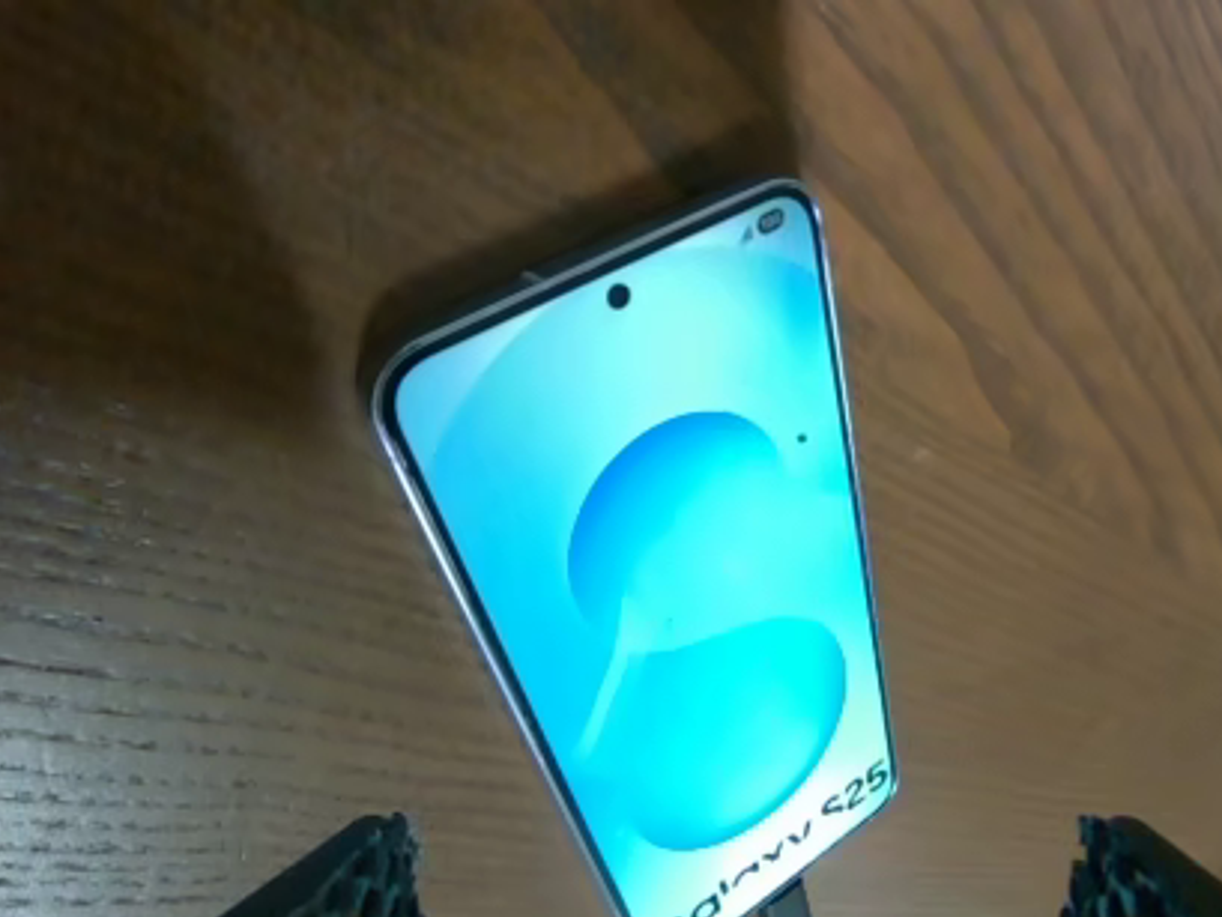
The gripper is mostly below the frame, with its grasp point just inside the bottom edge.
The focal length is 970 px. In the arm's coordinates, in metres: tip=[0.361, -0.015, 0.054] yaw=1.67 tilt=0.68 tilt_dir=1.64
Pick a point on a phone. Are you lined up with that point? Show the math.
Phone: at (613, 416)
Spot straight below the gripper: (461, 628)
Offset right in the image: about 0.025 m
Offset up in the image: about 0.026 m
Image right, in the arm's axes = (cos(yaw), sin(yaw)) = (cos(1.67), sin(1.67)) = (-0.099, 0.995)
Image up, in the arm's axes = (-sin(yaw), cos(yaw)) = (-0.995, -0.099)
Move = offset right * image right + offset up * image up = 0.025 * (-0.099, 0.995) + 0.026 * (-0.995, -0.099) = (-0.028, 0.022) m
New position = tip + move = (0.361, -0.015) + (-0.028, 0.022) = (0.333, 0.007) m
Distance to move = sqrt((-0.028)^2 + 0.022^2) = 0.036 m
Lined up (within 0.02 m)? 0.036 >= 0.02, so no
